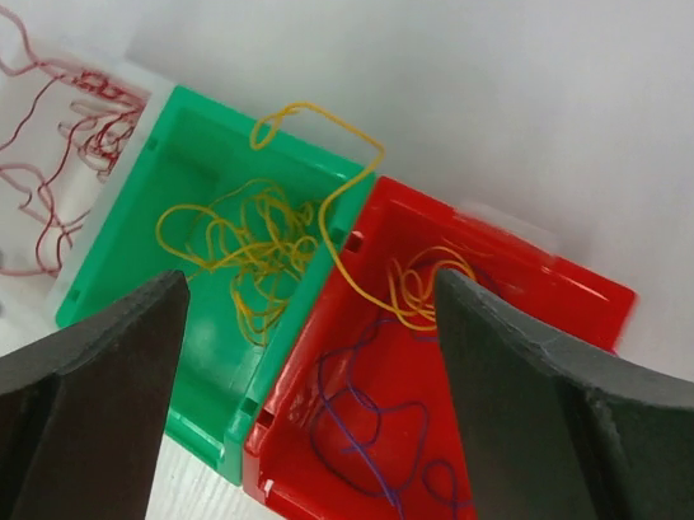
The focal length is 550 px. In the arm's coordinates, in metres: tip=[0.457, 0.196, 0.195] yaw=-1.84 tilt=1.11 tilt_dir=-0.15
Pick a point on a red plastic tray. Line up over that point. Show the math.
Red plastic tray: at (571, 298)
Going straight down, the gripper lands at: (365, 299)
Error right in the picture ≈ 0.088 m
Error up in the picture ≈ -0.001 m
Picture right, in the arm's axes = (cos(yaw), sin(yaw)) = (cos(-1.84), sin(-1.84)) = (-0.266, -0.964)
Picture up, in the arm's axes = (-sin(yaw), cos(yaw)) = (0.964, -0.266)
Move = error right · picture right + error up · picture up = 0.088 · (-0.266, -0.964) + (-0.001) · (0.964, -0.266) = (-0.024, -0.085) m
Target = tip + move = (0.457, 0.196) + (-0.024, -0.085) = (0.433, 0.111) m
Distance to move = √((-0.024)² + (-0.085)²) = 0.088 m
Lined up already (within 0.02 m)? 0.088 ≥ 0.02, so no
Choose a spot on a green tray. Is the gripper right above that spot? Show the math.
Green tray: at (197, 163)
Going straight down, the gripper lands at: (365, 299)
Error right in the picture ≈ -0.102 m
Error up in the picture ≈ 0.083 m
Picture right, in the arm's axes = (cos(yaw), sin(yaw)) = (cos(-1.84), sin(-1.84)) = (-0.266, -0.964)
Picture up, in the arm's axes = (-sin(yaw), cos(yaw)) = (0.964, -0.266)
Move = error right · picture right + error up · picture up = -0.102 · (-0.266, -0.964) + 0.083 · (0.964, -0.266) = (0.107, 0.076) m
Target = tip + move = (0.457, 0.196) + (0.107, 0.076) = (0.564, 0.272) m
Distance to move = √(0.107² + 0.076²) = 0.131 m
Lined up (within 0.02 m)? 0.131 ≥ 0.02, so no
